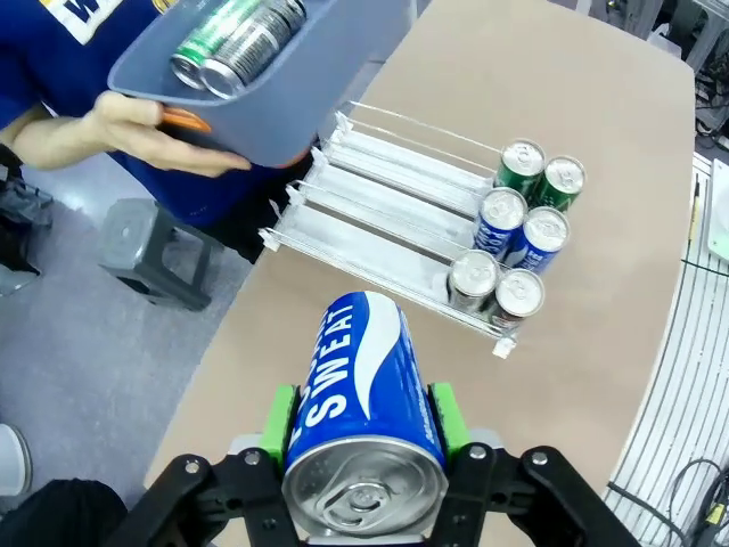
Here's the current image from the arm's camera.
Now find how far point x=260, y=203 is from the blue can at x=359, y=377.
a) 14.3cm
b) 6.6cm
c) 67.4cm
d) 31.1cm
c)
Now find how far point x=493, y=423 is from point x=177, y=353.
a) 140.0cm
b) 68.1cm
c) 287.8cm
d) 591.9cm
a)
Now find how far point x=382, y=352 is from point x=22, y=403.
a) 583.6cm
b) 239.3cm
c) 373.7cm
b)
